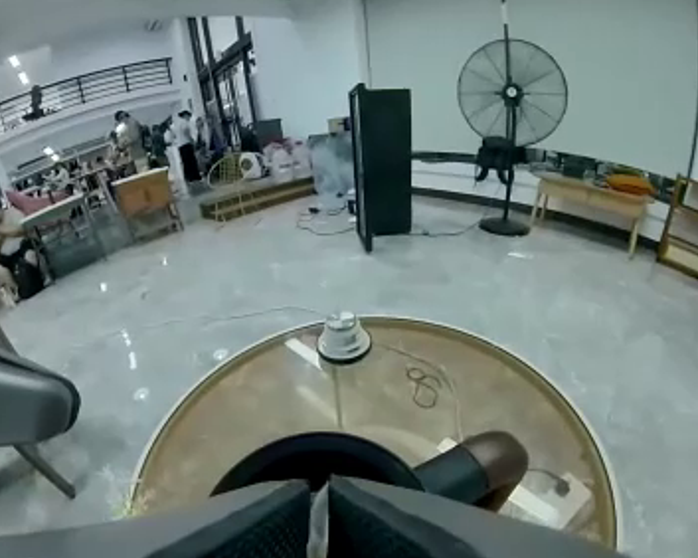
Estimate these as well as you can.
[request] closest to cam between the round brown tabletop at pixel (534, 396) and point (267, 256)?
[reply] round brown tabletop at pixel (534, 396)
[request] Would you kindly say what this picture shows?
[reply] It shows a gripper's view over a round table with a small white device on it, in a spacious indoor hall with a pale, shiny floor.
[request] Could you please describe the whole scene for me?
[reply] A round, brownish table with a pale rim stands in the foreground, holding a white device, some cords and a dark rounded object near the gripper. Beyond it, a glossy floor leads to a tall black panel, a large standing fan and a wooden table along the wall. On the left, people are gathered near tables and large windows, with a railed balcony above them.
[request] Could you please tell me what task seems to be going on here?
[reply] The gripper seems to be handling or approaching a dark, rounded object at the near side of the table, though the exact task isn't clear.
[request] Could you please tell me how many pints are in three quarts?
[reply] There are six pints in three quarts.
